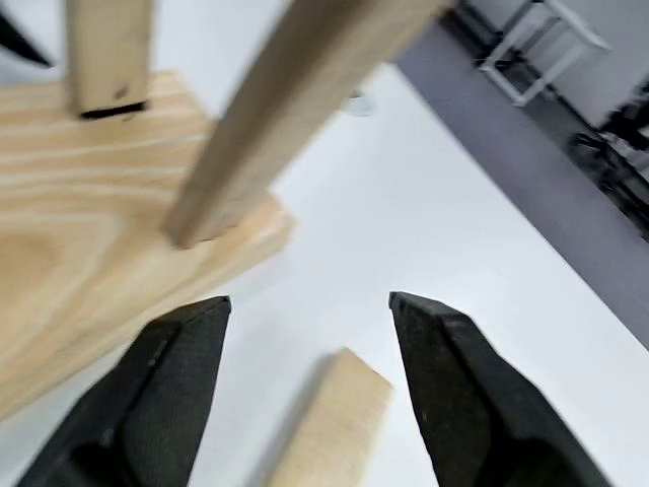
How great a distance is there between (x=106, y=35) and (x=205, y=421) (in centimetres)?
16.3

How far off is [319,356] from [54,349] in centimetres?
12.3

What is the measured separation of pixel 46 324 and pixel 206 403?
79 millimetres

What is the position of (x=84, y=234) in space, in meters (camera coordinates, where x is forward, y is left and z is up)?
(0.134, 0.103, 0.015)

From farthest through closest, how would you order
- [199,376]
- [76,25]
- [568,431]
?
[76,25] > [199,376] > [568,431]

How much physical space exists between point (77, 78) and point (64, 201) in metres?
0.059

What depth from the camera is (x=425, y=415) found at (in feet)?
0.249

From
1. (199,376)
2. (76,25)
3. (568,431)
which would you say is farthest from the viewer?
(76,25)

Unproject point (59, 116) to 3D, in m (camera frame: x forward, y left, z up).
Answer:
(0.156, 0.133, 0.078)

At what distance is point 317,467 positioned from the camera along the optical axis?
0.135 m

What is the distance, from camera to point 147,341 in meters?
0.067

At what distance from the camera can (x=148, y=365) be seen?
60 millimetres

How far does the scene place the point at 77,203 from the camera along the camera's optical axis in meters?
0.139

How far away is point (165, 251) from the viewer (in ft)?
0.475

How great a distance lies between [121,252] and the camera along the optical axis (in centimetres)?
13.7

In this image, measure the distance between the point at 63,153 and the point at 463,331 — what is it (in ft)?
0.616

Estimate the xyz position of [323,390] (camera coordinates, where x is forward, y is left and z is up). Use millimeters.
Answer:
(154, -2, -61)

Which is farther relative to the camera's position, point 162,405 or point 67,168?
point 67,168

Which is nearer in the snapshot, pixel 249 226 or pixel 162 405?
pixel 162 405

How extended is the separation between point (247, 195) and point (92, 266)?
72 mm

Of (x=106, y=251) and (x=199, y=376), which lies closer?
(x=199, y=376)

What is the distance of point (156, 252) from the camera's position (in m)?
0.143

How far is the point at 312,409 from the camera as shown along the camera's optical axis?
0.484 feet
